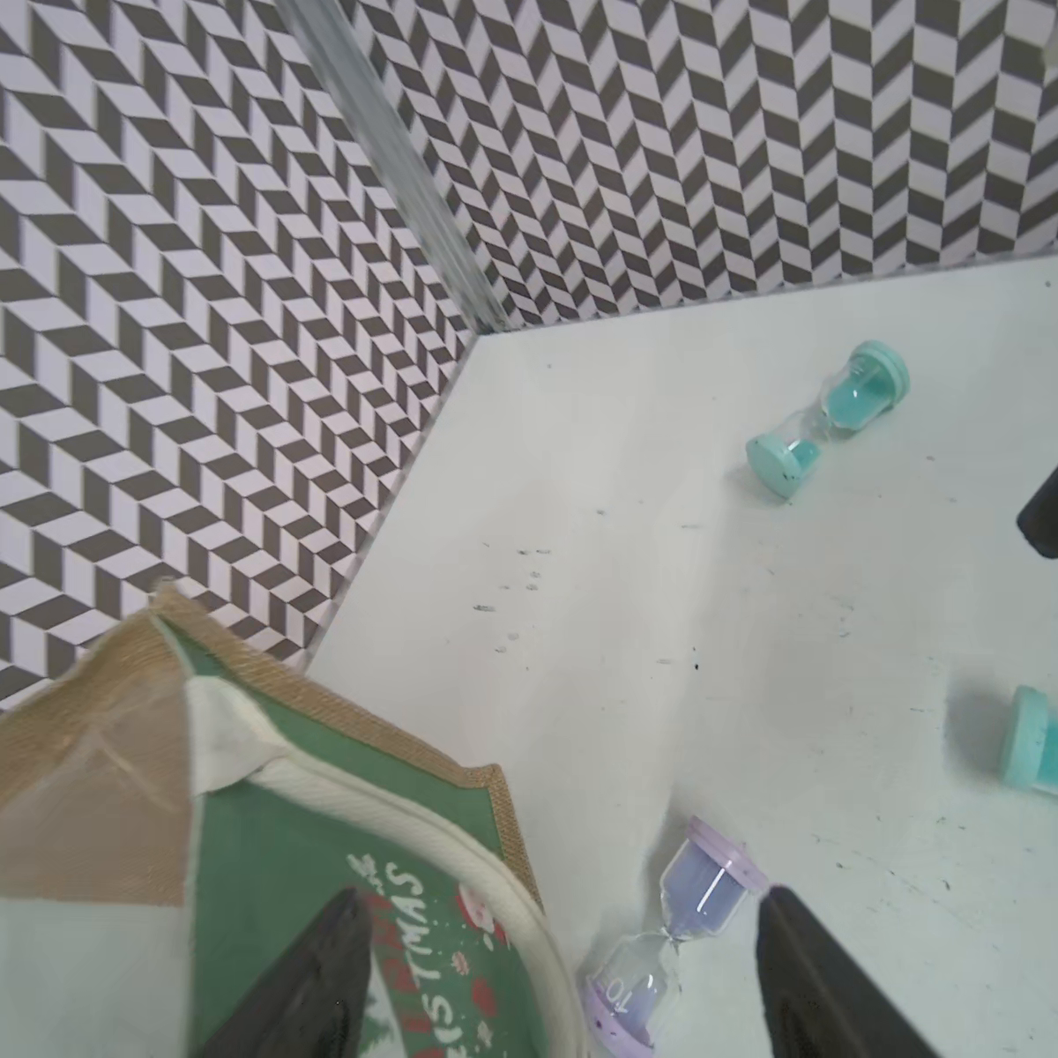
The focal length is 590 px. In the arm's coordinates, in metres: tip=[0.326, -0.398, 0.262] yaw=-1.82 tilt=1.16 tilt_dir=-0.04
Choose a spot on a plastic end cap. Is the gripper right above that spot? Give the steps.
Plastic end cap: pixel (1024, 747)
Where the gripper would land: (753, 981)
Error right in the picture ≈ 0.134 m
Error up in the picture ≈ 0.074 m
Picture right, in the arm's axes = (cos(yaw), sin(yaw)) = (cos(-1.82), sin(-1.82)) = (-0.247, -0.969)
Picture up, in the arm's axes = (-sin(yaw), cos(yaw)) = (0.969, -0.247)
Move = error right × picture right + error up × picture up = 0.134 × (-0.247, -0.969) + 0.074 × (0.969, -0.247) = (0.039, -0.148) m
Target = tip + move = (0.326, -0.398) + (0.039, -0.148) = (0.365, -0.546) m
Length of the move = √(0.039² + (-0.148)²) = 0.153 m
Lined up (within 0.02 m)? 0.153 ≥ 0.02, so no
